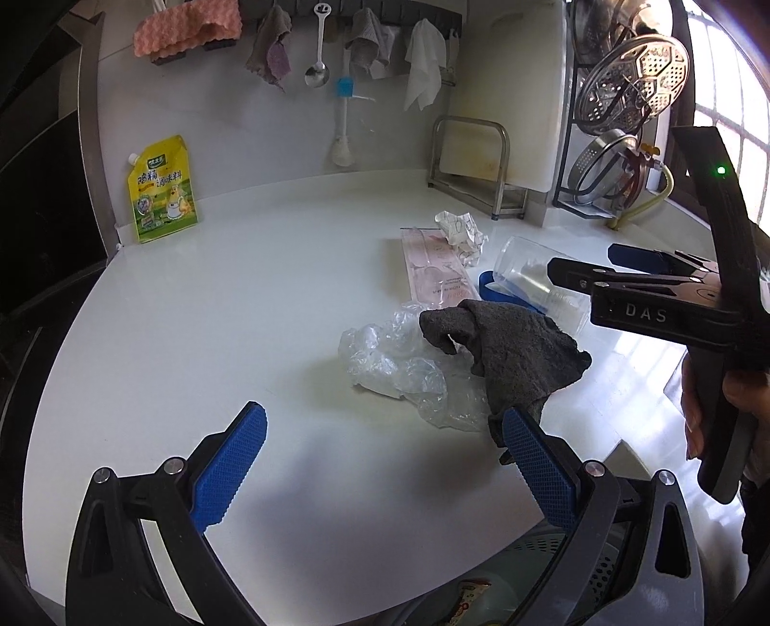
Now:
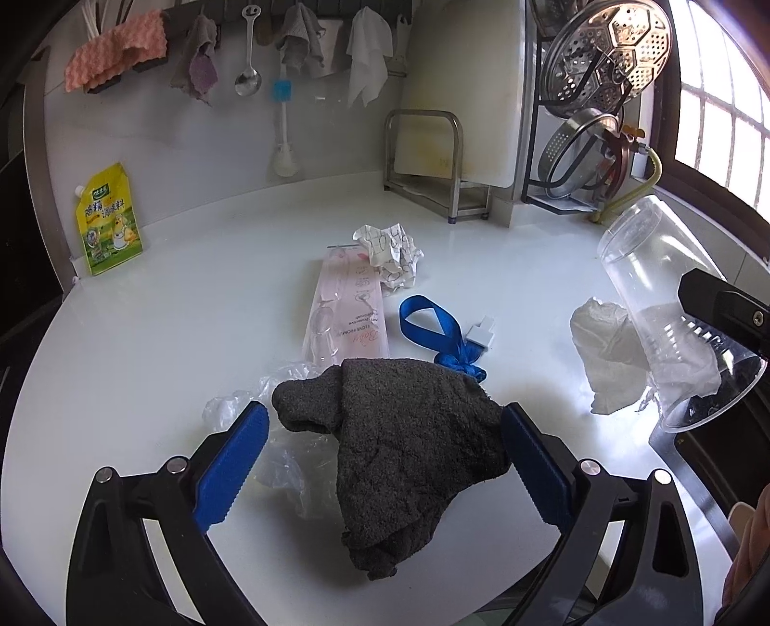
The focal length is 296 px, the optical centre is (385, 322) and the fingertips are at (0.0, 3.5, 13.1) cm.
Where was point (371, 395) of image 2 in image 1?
[494, 318]
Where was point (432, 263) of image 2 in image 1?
[488, 249]
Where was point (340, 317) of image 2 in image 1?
[435, 278]
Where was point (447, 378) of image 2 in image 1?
[534, 316]
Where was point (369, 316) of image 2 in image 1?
[459, 279]
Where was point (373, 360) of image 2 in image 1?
[485, 301]
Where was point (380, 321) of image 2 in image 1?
[469, 283]
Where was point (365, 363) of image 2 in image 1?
[482, 301]
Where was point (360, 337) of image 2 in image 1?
[453, 295]
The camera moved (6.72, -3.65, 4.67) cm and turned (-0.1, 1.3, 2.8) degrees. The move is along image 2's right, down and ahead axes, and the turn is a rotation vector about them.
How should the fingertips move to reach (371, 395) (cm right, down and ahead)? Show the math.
Match in image 1: (494, 318)
Lens distortion: small
Without the rotation = (494, 318) rotated by (0.1, -1.3, -2.8) degrees = (486, 312)
Parallax in x = 486 - 371 = 115 px
Pixels from centre = 486 - 385 = 101 px
Depth = (focal length * move right - pixels from centre * move ahead) / parallax = (296 * 6.72 - 101 * 4.67) / 115 = (1989.12 - 471.67) / 115 = 1517.45 / 115 = 13.2 cm
Right of the camera = (x - centre x) * depth / focal length = (371 - 385) * 13.2 / 296 = -0.6 cm
Down from the camera = (y - centre y) * depth / focal length = (395 - 322) * 13.2 / 296 = 3.3 cm
Offset = (right, down, depth) - fingertips = (-0.6, 3.3, 13.2) - (0.0, 3.5, 13.1) = (-0.6, -0.2, 0.1) cm
Between the fingers? yes
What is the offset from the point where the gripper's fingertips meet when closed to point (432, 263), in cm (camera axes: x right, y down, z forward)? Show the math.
Match in image 1: (488, 249)
Lens distortion: too large to triangulate
Depth by eye ~ 31.9 cm
Right of the camera = (x - centre x) * depth / focal length = (432 - 385) * 31.9 / 296 = 5.1 cm
Down from the camera = (y - centre y) * depth / focal length = (263 - 322) * 31.9 / 296 = -6.4 cm
Offset = (right, down, depth) - fingertips = (5.1, -6.4, 31.9) - (0.0, 3.5, 13.1) = (5.1, -9.9, 18.8) cm
Between the fingers? no
